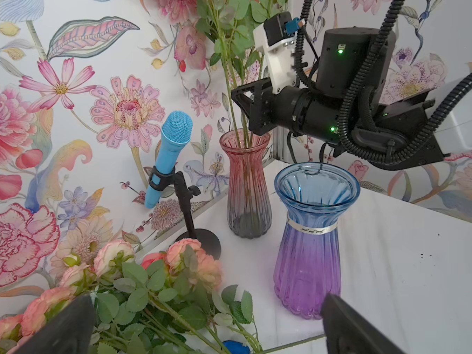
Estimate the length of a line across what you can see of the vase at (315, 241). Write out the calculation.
Actual size ≈ 22.6 cm
Endpoints: (315, 318), (317, 163)
Size in the image = √((317 - 315)² + (318 - 163)²) = 155 px
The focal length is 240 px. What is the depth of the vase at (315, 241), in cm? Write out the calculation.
Distance = focal length × actual size / size in the image = 240 × 22.6 / 155 = 35.0 cm
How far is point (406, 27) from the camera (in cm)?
48.9
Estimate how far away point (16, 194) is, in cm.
38.6
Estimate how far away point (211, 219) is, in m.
0.606
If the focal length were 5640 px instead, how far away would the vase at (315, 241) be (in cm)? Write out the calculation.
Distance = focal length × actual size / size in the image = 5640 × 22.6 / 155 = 822.3 cm
